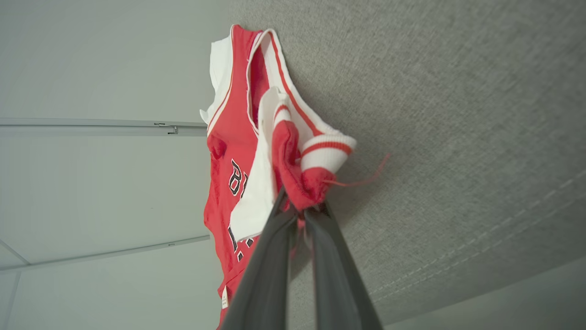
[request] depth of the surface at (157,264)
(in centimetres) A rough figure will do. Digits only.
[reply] 119
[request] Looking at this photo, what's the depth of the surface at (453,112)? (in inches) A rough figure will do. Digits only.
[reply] 3
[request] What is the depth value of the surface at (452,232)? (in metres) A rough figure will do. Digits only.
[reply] 0.11
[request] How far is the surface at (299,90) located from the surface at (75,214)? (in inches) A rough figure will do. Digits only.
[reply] 47
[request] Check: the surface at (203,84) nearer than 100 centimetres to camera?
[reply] Yes.
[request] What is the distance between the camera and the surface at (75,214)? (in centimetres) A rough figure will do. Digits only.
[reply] 90
